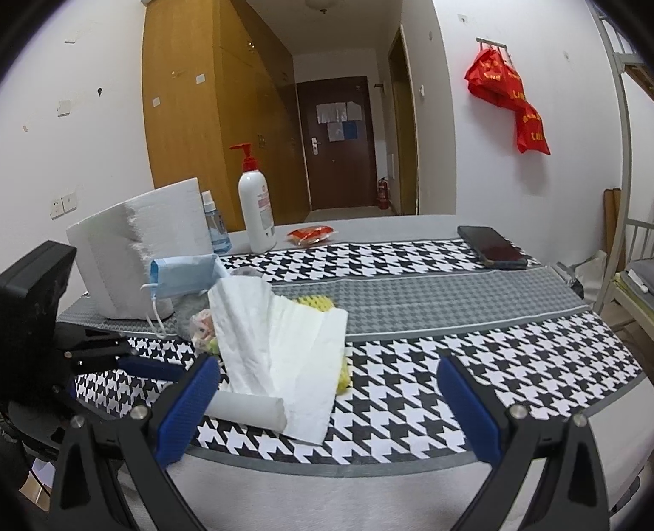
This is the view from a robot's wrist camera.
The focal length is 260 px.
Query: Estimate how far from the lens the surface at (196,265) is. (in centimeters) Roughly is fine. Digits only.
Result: 26
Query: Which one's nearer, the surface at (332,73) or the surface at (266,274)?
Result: surface at (266,274)
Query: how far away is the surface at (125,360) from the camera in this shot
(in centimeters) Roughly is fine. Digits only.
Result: 15
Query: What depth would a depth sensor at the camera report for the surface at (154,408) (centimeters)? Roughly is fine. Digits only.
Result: 6
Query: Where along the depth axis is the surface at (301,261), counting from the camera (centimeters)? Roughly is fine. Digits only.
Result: 41
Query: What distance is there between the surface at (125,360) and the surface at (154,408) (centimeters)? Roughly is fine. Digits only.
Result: 13
